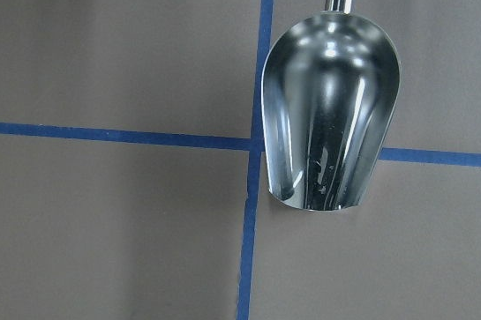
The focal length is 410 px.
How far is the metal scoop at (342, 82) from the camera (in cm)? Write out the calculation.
Actual size ≈ 9.5 cm
Edge pixels: (262, 82), (398, 82)
Size in pixels = 398 − 262 = 136 px
Distance = focal length × actual size ÷ size in pixels = 410 × 9.5 ÷ 136 = 28.6 cm
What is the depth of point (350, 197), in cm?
30.6
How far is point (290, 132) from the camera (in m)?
0.309
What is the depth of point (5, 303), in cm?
35.8
